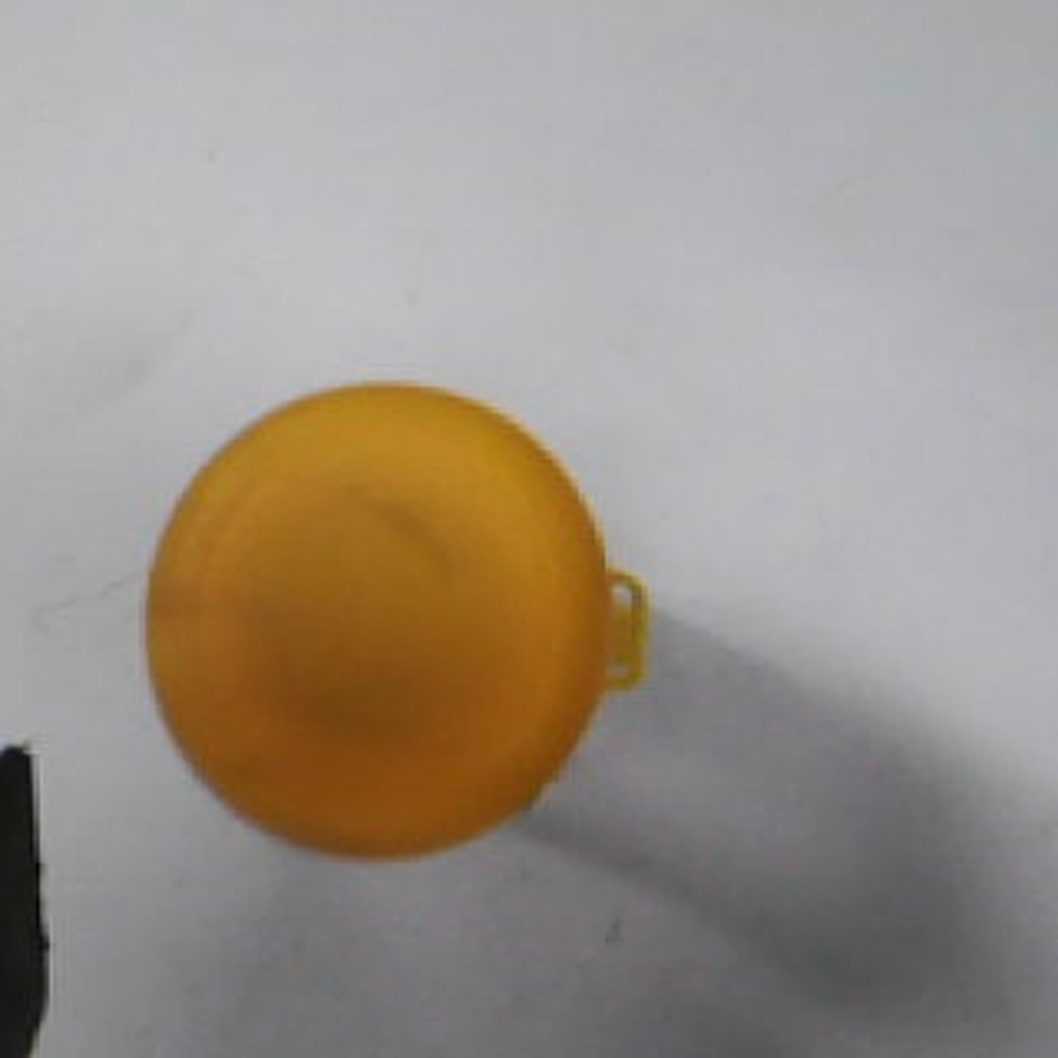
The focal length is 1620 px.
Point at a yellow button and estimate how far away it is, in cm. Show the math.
Position in the image: (395, 619)
Edge pixels: (216, 787), (548, 455)
Size in pixels = √((548 − 216)² + (787 − 455)²) = 470 px
True size ≈ 3.8 cm
Depth = focal length × true size ÷ size in pixels = 1620 × 3.8 ÷ 470 = 13.1 cm
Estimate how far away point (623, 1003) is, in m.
0.198
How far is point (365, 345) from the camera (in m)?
0.210
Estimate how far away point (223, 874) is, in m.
0.199
